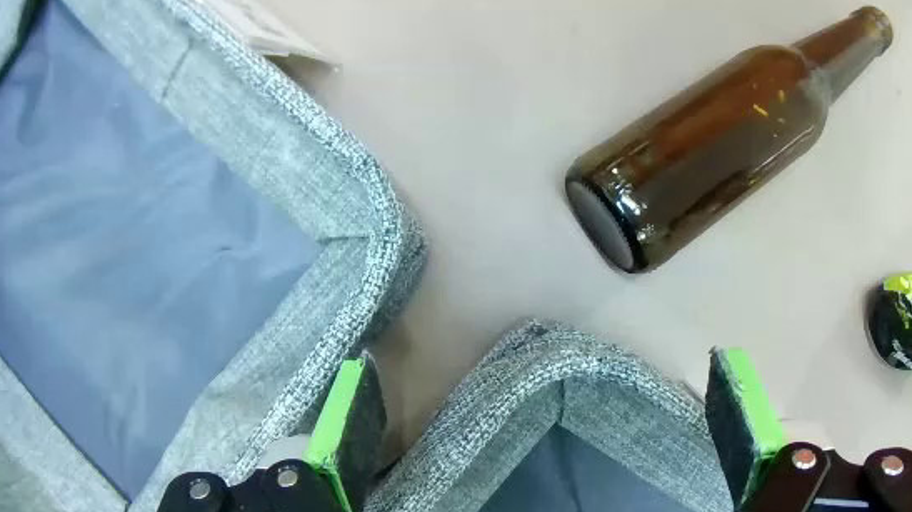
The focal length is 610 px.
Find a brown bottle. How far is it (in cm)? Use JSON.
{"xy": [656, 184], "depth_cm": 22.6}
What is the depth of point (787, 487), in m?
0.09
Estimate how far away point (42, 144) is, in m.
0.23
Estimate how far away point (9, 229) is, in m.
0.22
